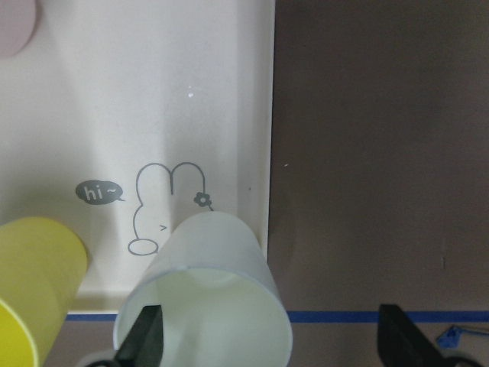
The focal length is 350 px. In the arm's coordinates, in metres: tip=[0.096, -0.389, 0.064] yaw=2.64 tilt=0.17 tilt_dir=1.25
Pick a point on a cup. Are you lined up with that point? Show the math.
Cup: at (209, 279)
Spot straight below the gripper: (273, 312)
Offset right in the picture ≈ -0.035 m
Offset up in the picture ≈ -0.026 m, after correcting for the viewing angle (in raw pixels, the point is above the landing spot)
Picture right, in the arm's axes = (cos(yaw), sin(yaw)) = (cos(2.64), sin(2.64)) = (-0.877, 0.481)
Picture up, in the arm's axes = (-sin(yaw), cos(yaw)) = (-0.481, -0.877)
Move = offset right * picture right + offset up * picture up = -0.035 * (-0.877, 0.481) + (-0.026) * (-0.481, -0.877) = (0.043, 0.006) m
Goal = tip + move = (0.096, -0.389) + (0.043, 0.006) = (0.139, -0.383) m
Length of the move = sqrt(0.043^2 + 0.006^2) = 0.043 m
Lined up (within 0.02 m)? 0.043 >= 0.02, so no
